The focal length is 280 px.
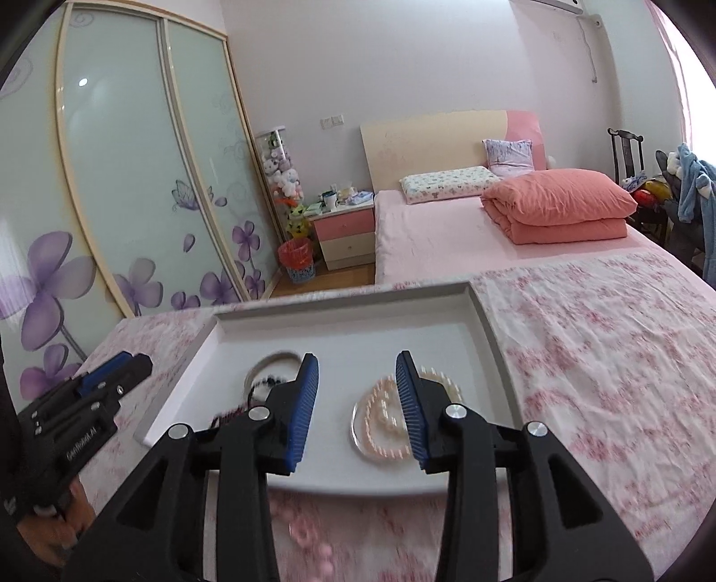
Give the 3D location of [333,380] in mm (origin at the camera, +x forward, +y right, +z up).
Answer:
(246, -23, -83)

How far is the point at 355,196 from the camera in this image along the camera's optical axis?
1.96m

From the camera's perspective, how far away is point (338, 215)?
1870mm

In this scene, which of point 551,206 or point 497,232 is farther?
point 497,232

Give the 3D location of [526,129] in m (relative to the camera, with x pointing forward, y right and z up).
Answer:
(1.606, 1.341, 1.282)

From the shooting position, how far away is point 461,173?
168.4 cm

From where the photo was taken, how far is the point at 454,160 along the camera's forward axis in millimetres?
1836

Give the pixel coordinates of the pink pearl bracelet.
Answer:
(385, 413)

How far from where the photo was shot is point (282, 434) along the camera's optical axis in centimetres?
6.9

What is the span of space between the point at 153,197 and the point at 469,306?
4.521ft

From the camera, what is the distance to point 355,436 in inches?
7.48

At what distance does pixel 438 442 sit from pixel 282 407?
0.161 ft

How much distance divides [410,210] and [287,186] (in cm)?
97.0

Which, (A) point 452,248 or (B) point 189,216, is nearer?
(A) point 452,248

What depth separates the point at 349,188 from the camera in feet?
6.51

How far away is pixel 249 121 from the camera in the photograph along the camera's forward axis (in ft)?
6.01

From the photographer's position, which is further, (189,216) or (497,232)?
(189,216)

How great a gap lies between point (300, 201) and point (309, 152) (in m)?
0.41

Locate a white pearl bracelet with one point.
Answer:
(440, 379)
